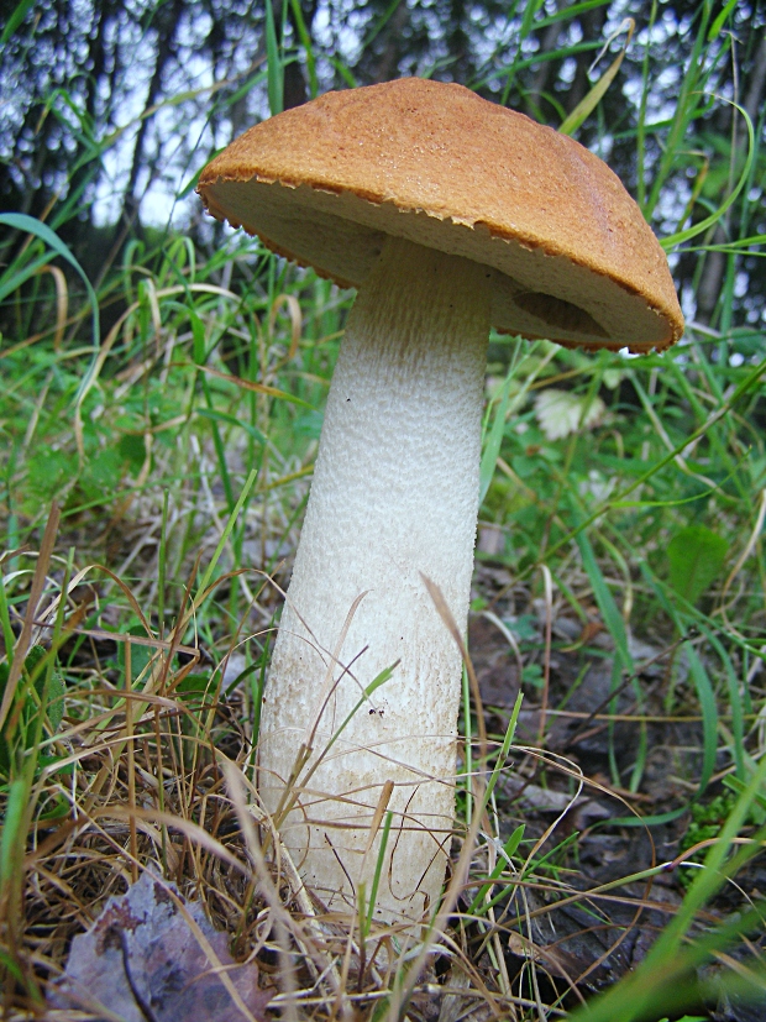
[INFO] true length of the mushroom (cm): 19
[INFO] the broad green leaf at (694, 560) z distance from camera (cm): 28
